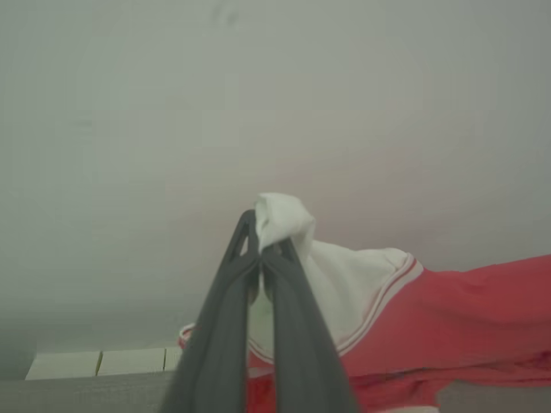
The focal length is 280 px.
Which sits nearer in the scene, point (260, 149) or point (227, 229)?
point (260, 149)

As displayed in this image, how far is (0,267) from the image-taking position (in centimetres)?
33.2

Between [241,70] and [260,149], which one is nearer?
[241,70]

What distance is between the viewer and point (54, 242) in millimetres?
322

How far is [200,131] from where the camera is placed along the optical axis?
26.8 cm

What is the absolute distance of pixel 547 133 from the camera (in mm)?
316

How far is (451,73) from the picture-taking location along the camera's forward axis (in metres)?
0.27

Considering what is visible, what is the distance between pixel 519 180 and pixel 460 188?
0.08 metres

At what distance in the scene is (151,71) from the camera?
0.24m

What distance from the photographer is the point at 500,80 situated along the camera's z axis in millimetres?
274

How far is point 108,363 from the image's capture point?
0.41m

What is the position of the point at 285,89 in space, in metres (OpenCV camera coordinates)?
(0.009, -0.108, 0.256)

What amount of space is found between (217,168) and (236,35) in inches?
4.88

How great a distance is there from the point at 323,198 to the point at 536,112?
0.25 m

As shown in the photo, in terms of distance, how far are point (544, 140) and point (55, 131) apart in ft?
1.73

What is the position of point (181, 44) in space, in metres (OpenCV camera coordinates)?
(-0.078, -0.135, 0.227)

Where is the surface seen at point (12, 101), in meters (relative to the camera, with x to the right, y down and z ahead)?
(-0.232, -0.093, 0.235)

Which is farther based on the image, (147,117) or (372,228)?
(372,228)

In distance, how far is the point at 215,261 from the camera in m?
0.36

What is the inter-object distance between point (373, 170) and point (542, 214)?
28.3 cm

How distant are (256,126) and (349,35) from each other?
11.4 cm
